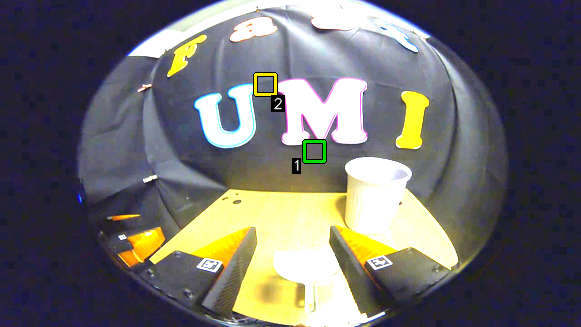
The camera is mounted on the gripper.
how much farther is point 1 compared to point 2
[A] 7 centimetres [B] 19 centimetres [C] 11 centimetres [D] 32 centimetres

C

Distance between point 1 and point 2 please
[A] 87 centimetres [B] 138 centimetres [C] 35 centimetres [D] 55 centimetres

C

